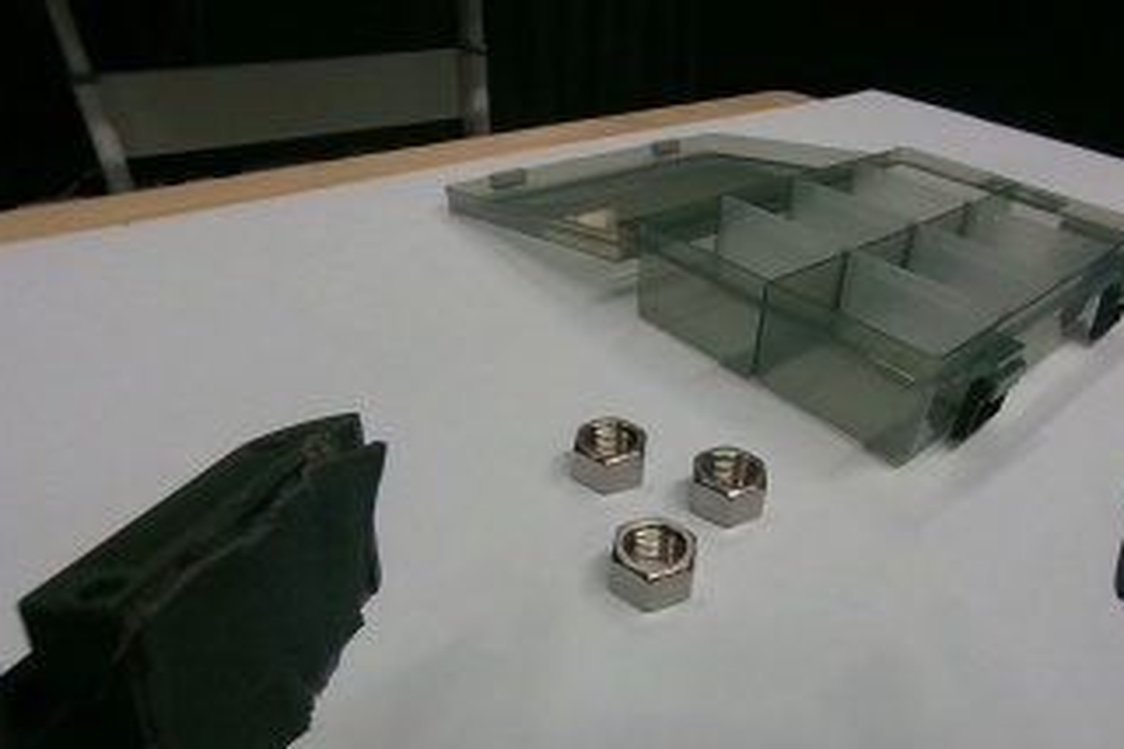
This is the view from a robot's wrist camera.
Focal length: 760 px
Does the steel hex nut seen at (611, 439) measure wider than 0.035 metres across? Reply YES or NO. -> NO
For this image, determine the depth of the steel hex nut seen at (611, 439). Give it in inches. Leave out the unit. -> 9.1
